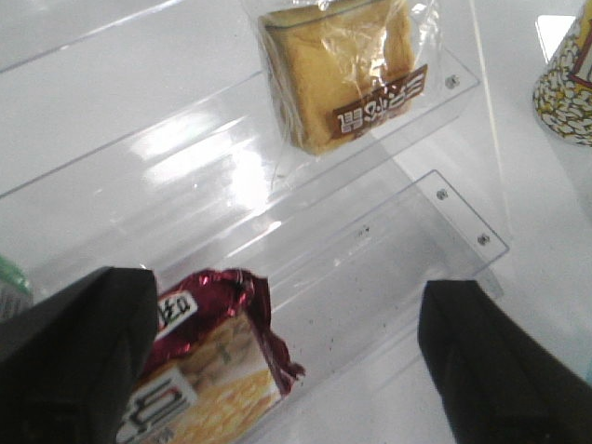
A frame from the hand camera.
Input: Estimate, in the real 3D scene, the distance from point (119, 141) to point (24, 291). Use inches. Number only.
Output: 7.8
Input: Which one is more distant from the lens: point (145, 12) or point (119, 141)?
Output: point (145, 12)
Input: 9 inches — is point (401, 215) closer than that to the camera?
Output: No
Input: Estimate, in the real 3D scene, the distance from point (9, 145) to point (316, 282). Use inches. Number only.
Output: 11.0
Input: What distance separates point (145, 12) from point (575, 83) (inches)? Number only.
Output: 15.6
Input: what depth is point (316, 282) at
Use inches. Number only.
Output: 13.5
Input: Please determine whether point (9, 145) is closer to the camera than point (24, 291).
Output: No
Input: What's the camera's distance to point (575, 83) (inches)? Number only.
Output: 14.1
